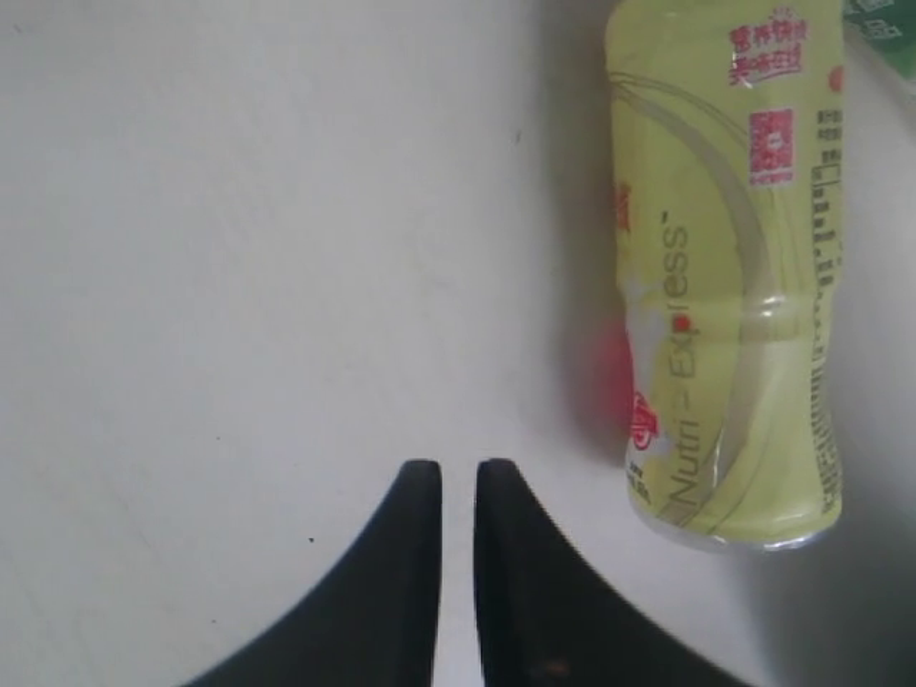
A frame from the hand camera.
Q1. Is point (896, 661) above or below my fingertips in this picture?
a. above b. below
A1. b

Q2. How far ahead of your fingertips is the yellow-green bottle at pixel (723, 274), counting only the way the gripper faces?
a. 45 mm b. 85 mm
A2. b

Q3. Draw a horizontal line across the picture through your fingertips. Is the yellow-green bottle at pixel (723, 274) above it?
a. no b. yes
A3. b

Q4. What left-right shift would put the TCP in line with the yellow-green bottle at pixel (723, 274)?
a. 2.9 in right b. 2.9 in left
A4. a

